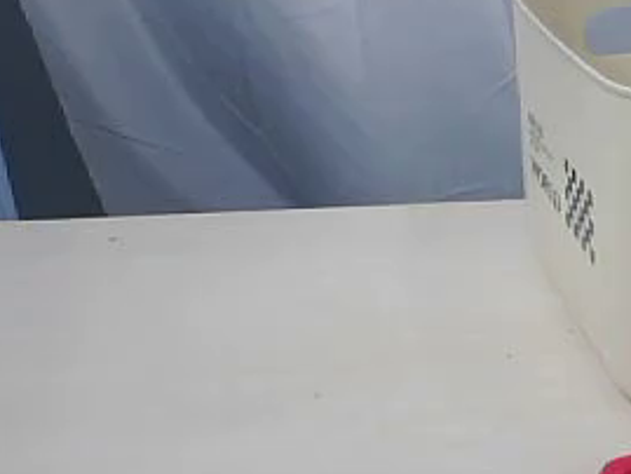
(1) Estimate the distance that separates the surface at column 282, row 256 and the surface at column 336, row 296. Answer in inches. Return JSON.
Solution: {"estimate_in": 2.4}
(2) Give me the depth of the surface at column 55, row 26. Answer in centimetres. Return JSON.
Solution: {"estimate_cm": 95.9}
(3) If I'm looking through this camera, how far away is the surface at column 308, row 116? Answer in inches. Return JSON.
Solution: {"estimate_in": 34.9}
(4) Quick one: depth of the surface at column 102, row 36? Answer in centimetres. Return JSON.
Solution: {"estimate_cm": 95.1}
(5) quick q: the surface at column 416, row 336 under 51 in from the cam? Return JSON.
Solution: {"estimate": true}
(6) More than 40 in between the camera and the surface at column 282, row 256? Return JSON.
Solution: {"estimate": false}
